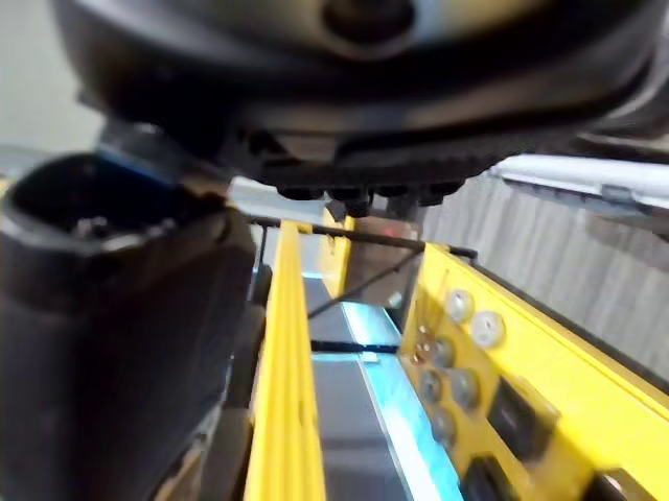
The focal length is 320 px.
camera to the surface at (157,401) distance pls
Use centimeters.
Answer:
approx. 6.3 centimeters
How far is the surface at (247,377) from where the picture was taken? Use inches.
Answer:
approx. 3.3 inches
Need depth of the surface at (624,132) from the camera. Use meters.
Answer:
approx. 0.152 meters
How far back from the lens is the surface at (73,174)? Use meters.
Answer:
approx. 0.041 meters
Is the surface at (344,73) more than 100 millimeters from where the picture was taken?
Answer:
no
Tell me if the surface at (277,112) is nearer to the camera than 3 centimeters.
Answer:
no
